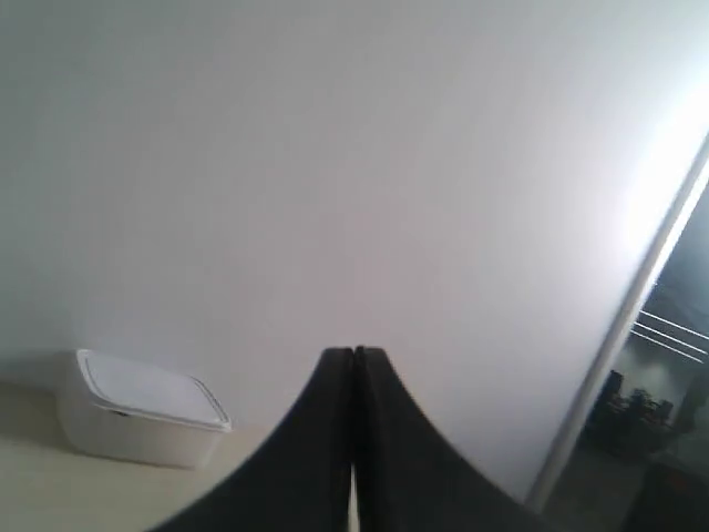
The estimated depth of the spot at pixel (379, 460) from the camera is 75 millimetres.
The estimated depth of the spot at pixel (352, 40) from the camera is 728 millimetres.
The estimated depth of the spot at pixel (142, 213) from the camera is 660 millimetres.
